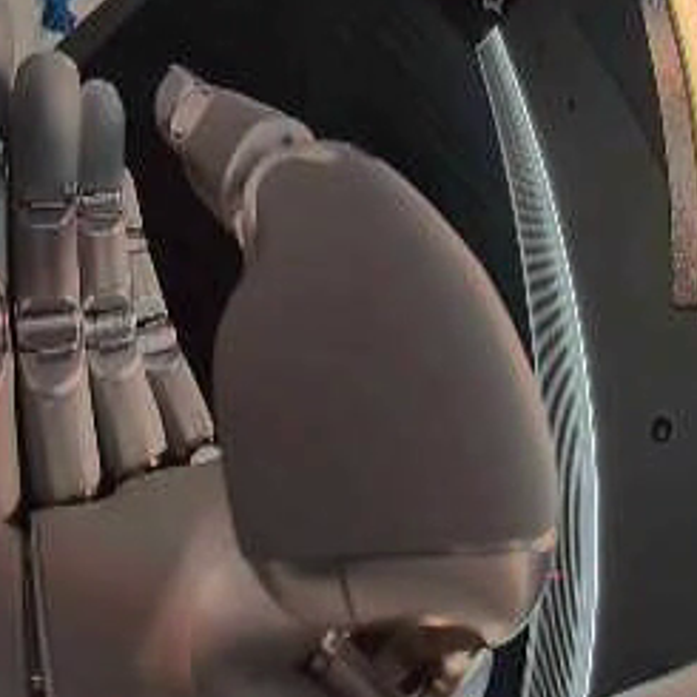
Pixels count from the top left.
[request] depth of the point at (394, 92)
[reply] 4.7 ft
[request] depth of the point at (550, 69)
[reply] 6.2 ft
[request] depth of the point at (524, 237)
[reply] 5.6 ft
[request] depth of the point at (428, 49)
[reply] 5.8 ft
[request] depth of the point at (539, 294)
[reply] 5.2 ft
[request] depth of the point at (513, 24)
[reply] 7.2 ft
